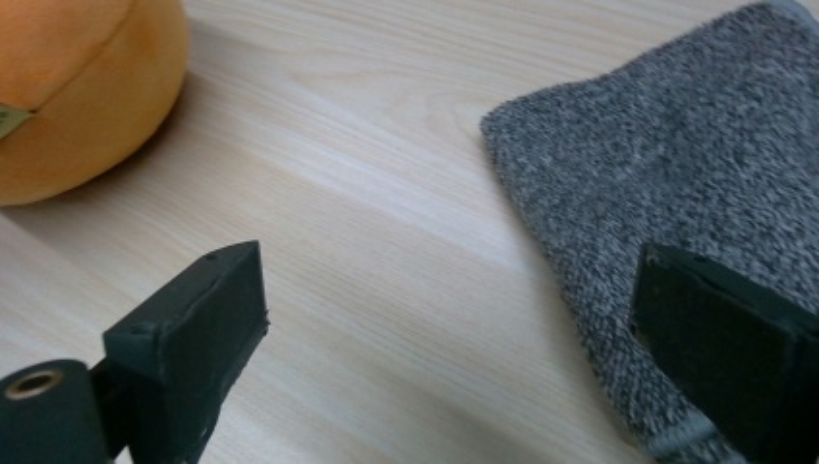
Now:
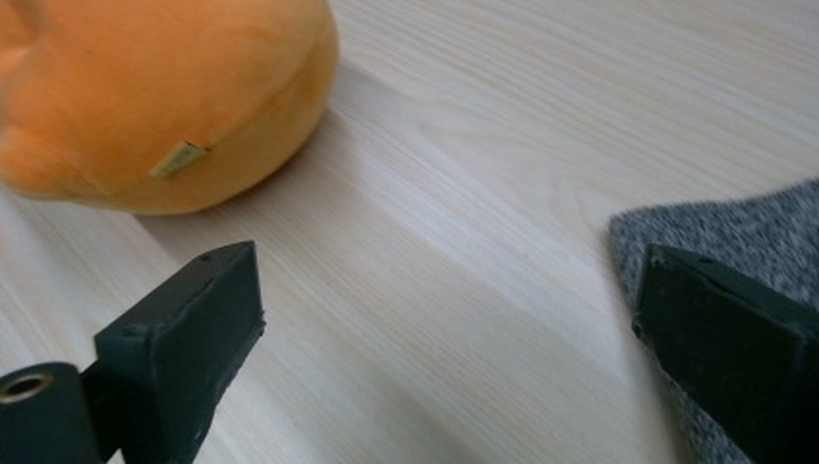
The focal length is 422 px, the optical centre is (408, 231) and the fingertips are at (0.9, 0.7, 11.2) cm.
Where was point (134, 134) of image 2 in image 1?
out of view
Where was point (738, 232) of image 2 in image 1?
[593, 105]
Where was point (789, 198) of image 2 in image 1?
[635, 65]
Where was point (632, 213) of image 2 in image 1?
[497, 109]
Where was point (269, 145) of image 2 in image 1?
[116, 107]
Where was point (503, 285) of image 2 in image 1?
[386, 204]
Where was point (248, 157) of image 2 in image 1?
[93, 121]
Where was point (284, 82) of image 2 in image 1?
[106, 32]
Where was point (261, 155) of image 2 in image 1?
[110, 119]
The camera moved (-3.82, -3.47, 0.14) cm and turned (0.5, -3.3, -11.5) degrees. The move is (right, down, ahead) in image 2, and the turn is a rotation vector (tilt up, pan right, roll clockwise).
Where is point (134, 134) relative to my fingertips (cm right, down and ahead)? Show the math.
Same point in image 1: out of view, so can't triangulate
Estimated depth ~ 14.2 cm
Right of the camera ~ -9.4 cm
Down from the camera ~ -3.3 cm
From the fingertips = (right, down, depth) - fingertips = (-9.4, -3.3, 14.2) - (0.9, 0.7, 11.2) = (-10.3, -4.0, 3.0) cm
Between the fingers? no
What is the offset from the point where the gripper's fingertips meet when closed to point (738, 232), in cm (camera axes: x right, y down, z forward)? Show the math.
Same point in image 1: (593, 105)
Lens distortion: small
Corrected for the turn = (593, 105) rotated by (-0.5, 3.3, 11.5) degrees = (644, 148)
Parallax in x = 644 - 738 = -94 px
Pixels from centre = 644 - 408 = 236 px
Depth = (focal length * move right - pixels from centre * move ahead) / parallax = (422 * (-3.82) - 236 * 0.14) / (-94) = (-1612.04 - 33.04) / (-94) = -1645.08 / (-94) = 17.5 cm
Right of the camera ~ 13.9 cm
Down from the camera ~ 0.1 cm
From the fingertips = (right, down, depth) - fingertips = (13.9, 0.1, 17.5) - (0.9, 0.7, 11.2) = (13.0, -0.6, 6.3) cm
Between the fingers? no
